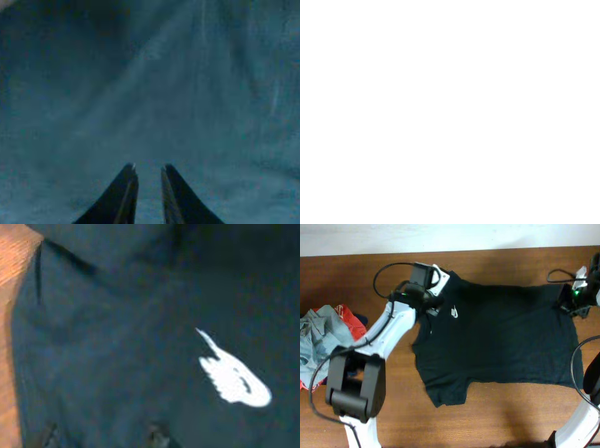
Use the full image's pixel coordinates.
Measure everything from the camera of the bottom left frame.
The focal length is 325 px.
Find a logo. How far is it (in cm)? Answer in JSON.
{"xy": [232, 380], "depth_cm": 18.7}
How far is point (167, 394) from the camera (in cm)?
18.9
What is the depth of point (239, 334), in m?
0.192
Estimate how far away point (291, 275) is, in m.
0.195
